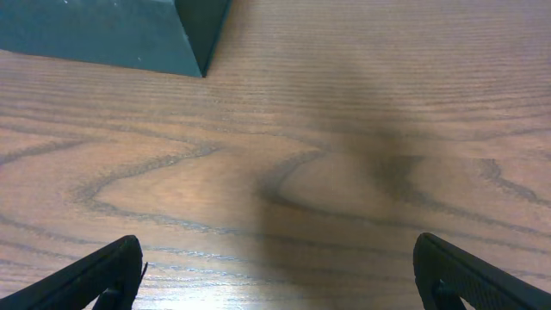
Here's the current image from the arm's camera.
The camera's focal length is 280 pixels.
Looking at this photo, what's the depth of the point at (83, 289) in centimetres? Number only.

7.2

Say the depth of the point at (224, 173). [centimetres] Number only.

21.7

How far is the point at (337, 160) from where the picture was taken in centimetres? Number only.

21.9

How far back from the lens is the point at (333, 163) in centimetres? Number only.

21.8

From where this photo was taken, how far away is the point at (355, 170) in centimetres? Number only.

21.5

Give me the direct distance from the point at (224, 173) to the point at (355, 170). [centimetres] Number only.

10.1

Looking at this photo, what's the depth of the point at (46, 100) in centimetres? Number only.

24.6

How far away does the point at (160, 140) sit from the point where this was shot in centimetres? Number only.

22.9

